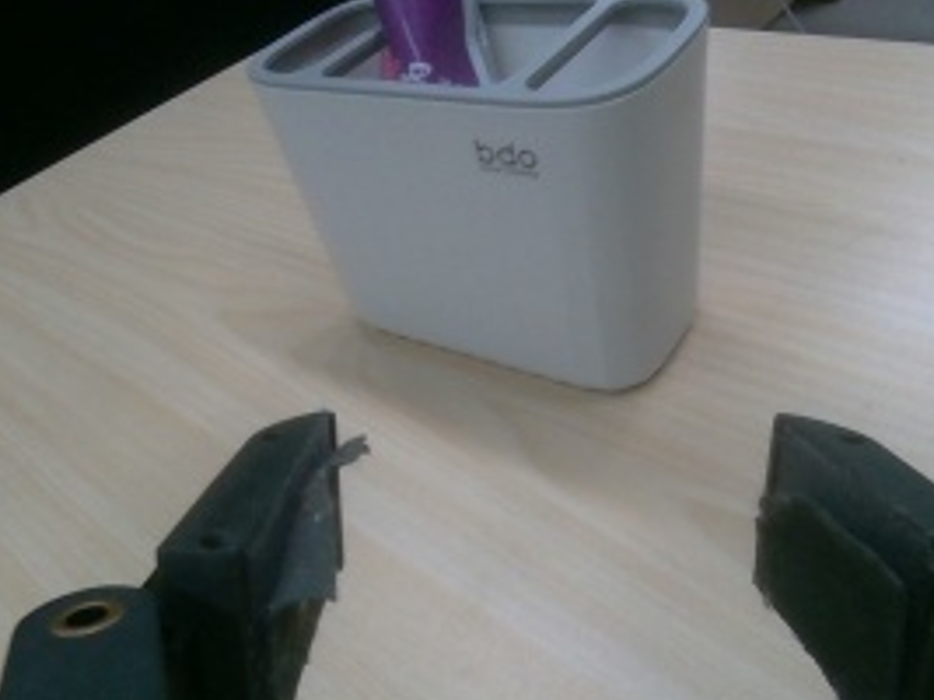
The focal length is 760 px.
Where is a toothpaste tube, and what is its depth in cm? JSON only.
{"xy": [439, 57], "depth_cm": 26.7}
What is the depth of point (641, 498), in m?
0.244
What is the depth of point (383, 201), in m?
0.261
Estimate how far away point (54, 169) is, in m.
0.530
